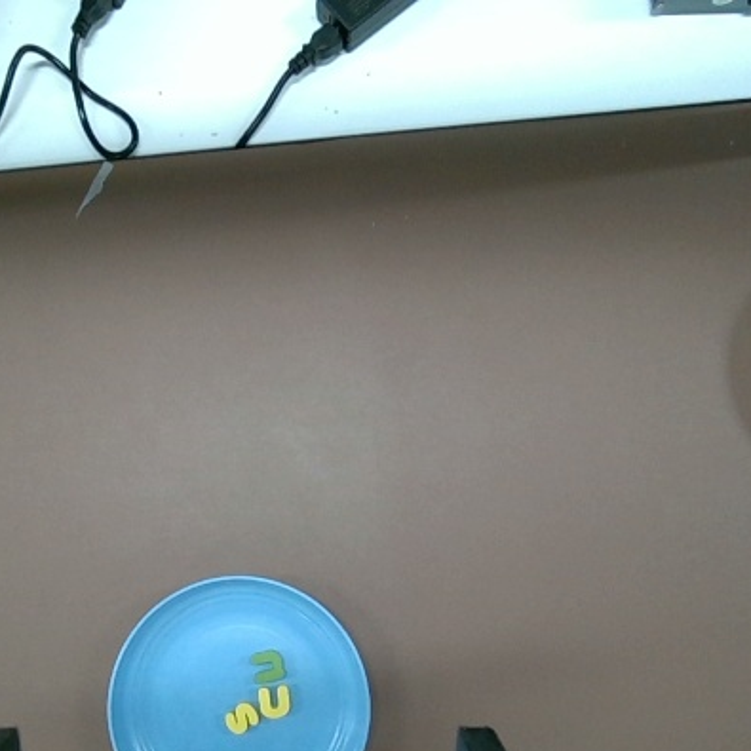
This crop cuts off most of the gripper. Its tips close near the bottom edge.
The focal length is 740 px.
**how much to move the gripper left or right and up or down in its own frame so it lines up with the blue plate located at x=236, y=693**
Left by 3.0 centimeters, down by 15.1 centimeters.

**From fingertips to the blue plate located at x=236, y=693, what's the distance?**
Roughly 42.6 centimeters.

